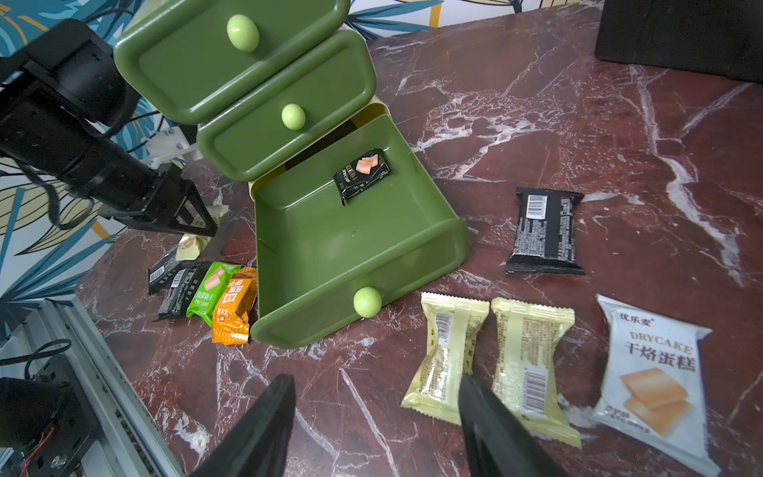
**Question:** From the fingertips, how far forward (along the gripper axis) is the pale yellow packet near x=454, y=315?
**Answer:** 103 mm.

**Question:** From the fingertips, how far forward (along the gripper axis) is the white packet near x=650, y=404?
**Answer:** 36 mm.

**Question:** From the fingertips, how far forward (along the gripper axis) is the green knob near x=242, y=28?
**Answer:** 197 mm.

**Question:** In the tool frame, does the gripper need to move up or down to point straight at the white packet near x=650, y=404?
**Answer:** Down.

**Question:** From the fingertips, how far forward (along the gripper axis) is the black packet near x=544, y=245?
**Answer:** 135 mm.

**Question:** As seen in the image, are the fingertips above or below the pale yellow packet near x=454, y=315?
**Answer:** Below.

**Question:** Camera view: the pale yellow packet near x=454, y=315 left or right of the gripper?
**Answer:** Right.

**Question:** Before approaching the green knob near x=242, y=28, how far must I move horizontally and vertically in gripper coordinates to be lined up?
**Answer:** Left by 108 mm, then up by 130 mm.

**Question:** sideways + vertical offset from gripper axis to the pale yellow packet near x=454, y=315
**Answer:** Right by 62 mm, then down by 61 mm.

